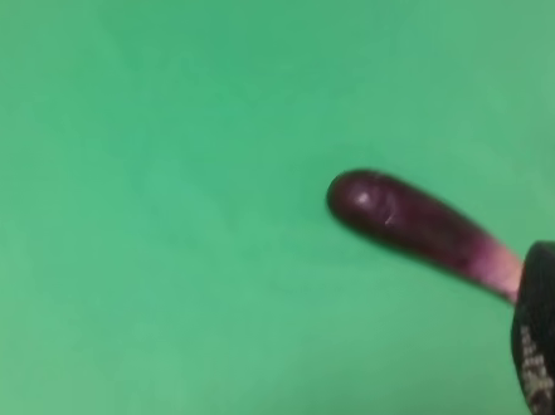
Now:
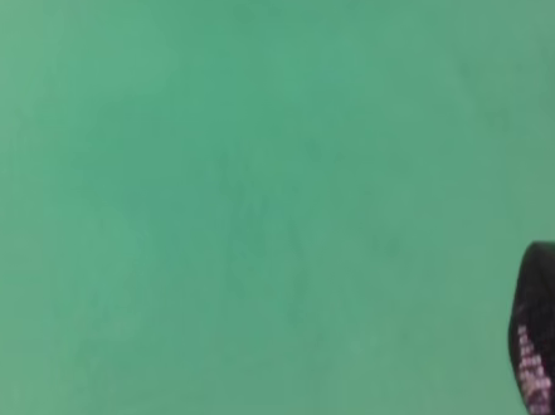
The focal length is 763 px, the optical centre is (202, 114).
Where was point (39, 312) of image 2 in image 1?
out of view
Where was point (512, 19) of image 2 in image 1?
[253, 153]
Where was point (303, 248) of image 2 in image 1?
out of view
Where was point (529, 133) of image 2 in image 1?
[267, 273]
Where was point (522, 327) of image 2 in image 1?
on the gripper
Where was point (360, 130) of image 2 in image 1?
[126, 296]
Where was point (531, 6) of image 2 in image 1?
[269, 138]
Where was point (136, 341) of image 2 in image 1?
out of view
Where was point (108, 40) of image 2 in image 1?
out of view
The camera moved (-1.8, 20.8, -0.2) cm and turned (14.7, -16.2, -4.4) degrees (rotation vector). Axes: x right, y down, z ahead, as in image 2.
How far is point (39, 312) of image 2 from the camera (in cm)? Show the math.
Match in image 1: out of view, so can't triangulate
Depth by eye ~ 34.8 cm
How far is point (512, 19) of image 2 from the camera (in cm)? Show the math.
Match in image 1: (253, 153)
Lens distortion: small
Corrected for the turn = (253, 153) rotated by (-14.7, 16.2, 4.4) degrees = (478, 380)
Disparity in y = 380 - 19 = 361 px
Pixels from centre = 380 - 114 = 266 px
Depth = (focal length * move down - pixels from centre * move ahead) / disparity = (763 * 20.8 - 266 * (-0.2)) / 361 = (15870.4 - (-53.2)) / 361 = 15923.6 / 361 = 44.1 cm
